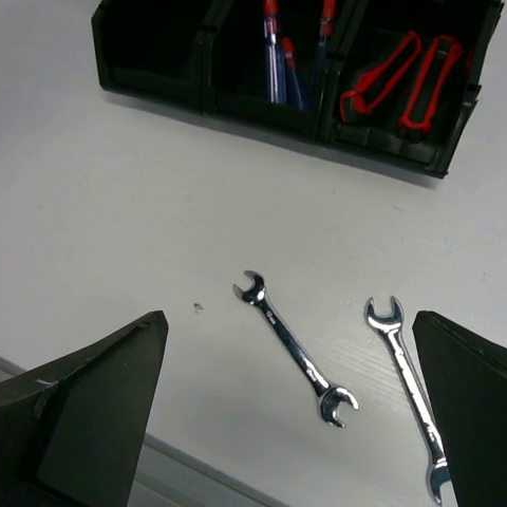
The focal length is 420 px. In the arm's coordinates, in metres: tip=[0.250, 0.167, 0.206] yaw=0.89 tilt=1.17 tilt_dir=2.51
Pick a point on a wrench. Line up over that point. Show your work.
Wrench: pixel (333, 395)
Where the gripper would land: (322, 365)
Error right in the picture ≈ 0.009 m
Error up in the picture ≈ -0.025 m
Picture right, in the arm's axes = (cos(yaw), sin(yaw)) = (cos(0.89), sin(0.89)) = (0.629, 0.777)
Picture up, in the arm's axes = (-sin(yaw), cos(yaw)) = (-0.777, 0.629)
Move = error right × picture right + error up × picture up = 0.009 × (0.629, 0.777) + (-0.025) × (-0.777, 0.629) = (0.025, -0.009) m
Target = tip + move = (0.250, 0.167) + (0.025, -0.009) = (0.275, 0.158) m
Length of the move = √(0.025² + (-0.009)²) = 0.027 m
Already lined up (within 0.02 m)? 0.027 ≥ 0.02, so no
